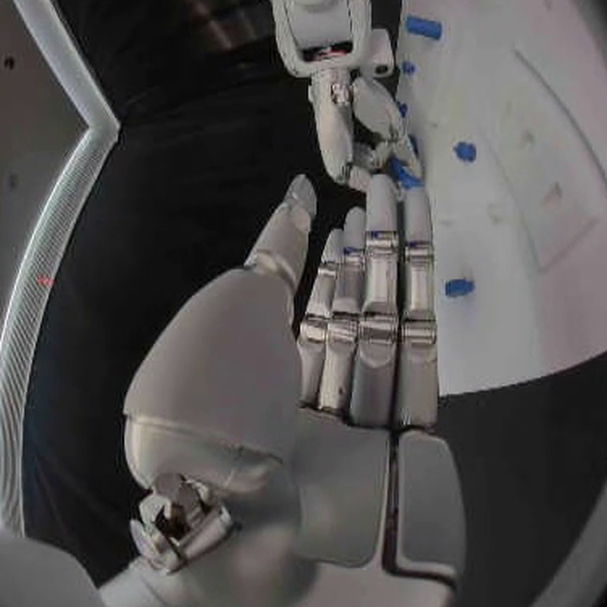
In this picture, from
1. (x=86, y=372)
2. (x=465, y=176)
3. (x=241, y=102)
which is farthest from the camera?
(x=241, y=102)

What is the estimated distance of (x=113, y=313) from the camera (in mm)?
696

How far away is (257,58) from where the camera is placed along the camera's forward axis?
934 mm

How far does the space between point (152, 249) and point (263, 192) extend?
0.514 metres

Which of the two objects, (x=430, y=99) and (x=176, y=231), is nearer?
(x=430, y=99)

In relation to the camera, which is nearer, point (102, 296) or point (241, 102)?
point (102, 296)

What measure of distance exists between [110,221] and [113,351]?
56.3cm

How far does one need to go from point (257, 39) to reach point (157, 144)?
2.474 ft

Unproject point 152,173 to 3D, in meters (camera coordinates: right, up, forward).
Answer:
(-0.775, 0.537, 0.888)

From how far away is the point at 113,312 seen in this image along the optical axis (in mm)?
698

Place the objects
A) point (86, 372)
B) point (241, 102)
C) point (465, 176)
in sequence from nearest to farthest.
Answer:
point (465, 176), point (86, 372), point (241, 102)

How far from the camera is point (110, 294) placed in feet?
2.349

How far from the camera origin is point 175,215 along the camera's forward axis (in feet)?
2.684

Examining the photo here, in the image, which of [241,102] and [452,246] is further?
[241,102]

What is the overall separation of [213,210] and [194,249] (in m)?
0.157

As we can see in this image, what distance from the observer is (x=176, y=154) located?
0.919 metres

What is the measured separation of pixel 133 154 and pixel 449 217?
1.523 metres

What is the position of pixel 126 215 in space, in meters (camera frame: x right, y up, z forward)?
(-0.860, 0.336, 0.820)

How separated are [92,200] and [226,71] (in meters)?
1.032

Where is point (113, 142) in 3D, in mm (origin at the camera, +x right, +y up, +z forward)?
(-1278, 871, 973)

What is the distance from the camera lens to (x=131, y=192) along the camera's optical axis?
0.857 metres

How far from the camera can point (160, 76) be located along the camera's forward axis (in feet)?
2.871

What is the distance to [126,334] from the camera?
0.681 metres
